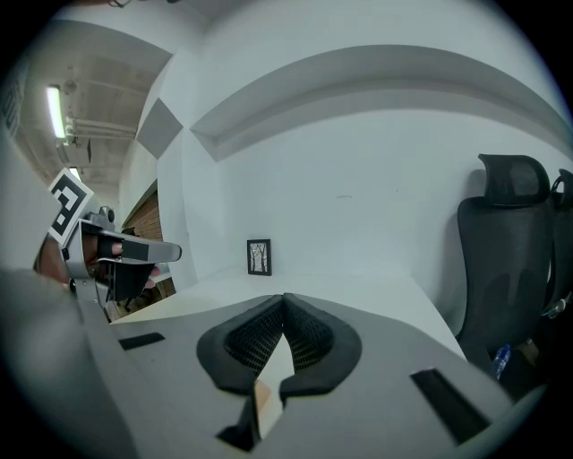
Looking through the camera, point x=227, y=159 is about 60 cm away.
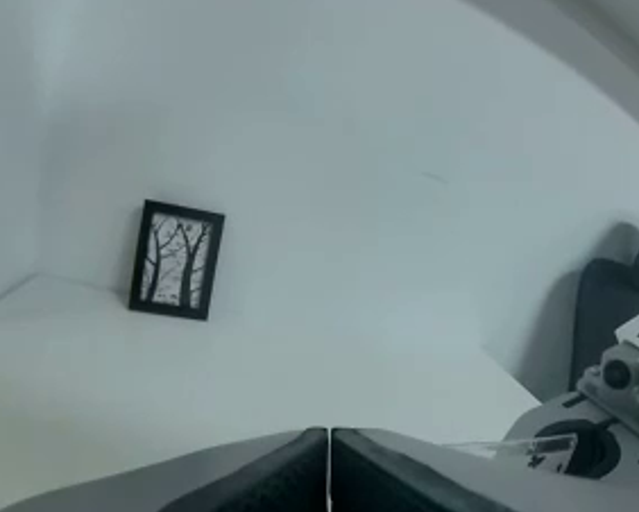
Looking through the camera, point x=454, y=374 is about 51 cm away.
